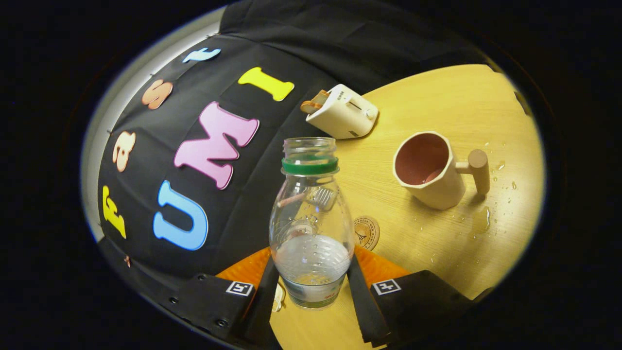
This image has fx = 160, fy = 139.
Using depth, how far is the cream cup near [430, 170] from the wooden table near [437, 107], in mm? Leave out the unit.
204
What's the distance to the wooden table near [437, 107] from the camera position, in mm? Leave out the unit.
239
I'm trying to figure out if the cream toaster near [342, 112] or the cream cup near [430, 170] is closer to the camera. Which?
cream cup
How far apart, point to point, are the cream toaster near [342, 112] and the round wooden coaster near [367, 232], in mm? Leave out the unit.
336
